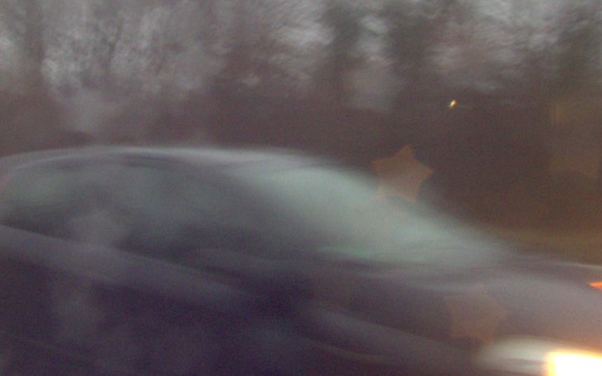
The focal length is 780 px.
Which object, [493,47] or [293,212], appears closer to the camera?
[293,212]

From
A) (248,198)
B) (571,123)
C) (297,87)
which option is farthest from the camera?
(297,87)

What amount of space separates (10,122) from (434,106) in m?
12.6

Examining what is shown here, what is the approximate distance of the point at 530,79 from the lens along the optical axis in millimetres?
17789

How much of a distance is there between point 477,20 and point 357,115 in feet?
11.9

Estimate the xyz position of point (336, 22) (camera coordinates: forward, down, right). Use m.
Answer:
(27.90, -5.67, 1.19)

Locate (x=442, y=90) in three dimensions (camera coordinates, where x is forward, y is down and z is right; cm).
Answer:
(1859, -218, 314)

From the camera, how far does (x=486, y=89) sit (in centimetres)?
1733

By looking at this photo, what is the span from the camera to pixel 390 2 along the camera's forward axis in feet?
95.5

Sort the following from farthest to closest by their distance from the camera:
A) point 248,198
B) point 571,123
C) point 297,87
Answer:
point 297,87
point 571,123
point 248,198

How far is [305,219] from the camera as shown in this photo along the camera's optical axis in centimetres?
453

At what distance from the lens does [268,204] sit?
4683 millimetres

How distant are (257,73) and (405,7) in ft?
35.4

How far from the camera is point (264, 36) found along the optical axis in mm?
21669

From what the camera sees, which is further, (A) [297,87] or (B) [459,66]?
(A) [297,87]

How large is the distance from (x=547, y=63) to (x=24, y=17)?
78.5 ft

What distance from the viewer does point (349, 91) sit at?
21.0 m

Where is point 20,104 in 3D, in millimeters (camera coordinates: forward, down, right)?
(23224, -2509, -8739)

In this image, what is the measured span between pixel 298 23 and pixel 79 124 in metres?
6.89

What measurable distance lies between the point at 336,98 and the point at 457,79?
3.40 metres

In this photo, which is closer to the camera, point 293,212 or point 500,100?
point 293,212

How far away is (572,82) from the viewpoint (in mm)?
18116

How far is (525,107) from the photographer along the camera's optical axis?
15.5 m
